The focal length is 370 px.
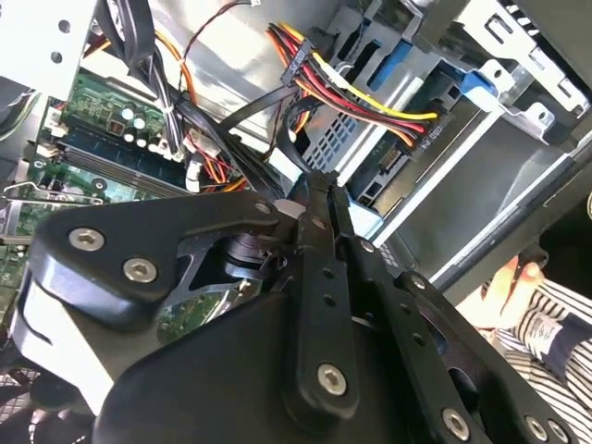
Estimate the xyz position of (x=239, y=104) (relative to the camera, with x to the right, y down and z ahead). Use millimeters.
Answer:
(-45, -93, 297)

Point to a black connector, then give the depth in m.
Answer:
(421, 137), 0.155 m

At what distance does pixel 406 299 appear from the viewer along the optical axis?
3.76 inches

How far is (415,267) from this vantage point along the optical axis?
0.818 ft

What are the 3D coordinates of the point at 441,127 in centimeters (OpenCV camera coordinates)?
(6.1, -3.9, 15.2)

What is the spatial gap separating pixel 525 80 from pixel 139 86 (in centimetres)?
24.1

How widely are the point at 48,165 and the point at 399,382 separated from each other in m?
0.302

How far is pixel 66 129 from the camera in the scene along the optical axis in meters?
0.247

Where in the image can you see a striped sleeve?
[545, 324]

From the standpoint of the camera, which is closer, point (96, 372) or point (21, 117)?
point (96, 372)

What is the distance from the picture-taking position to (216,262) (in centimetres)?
10.6

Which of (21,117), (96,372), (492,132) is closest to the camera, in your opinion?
(96,372)

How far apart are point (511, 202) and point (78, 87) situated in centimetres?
27.8

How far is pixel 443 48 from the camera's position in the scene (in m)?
0.156

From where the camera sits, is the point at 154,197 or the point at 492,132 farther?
the point at 154,197

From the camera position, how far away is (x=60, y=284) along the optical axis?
6.6 cm

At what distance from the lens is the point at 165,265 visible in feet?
0.245

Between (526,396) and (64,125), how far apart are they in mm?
288

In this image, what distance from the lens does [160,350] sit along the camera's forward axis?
0.205 feet
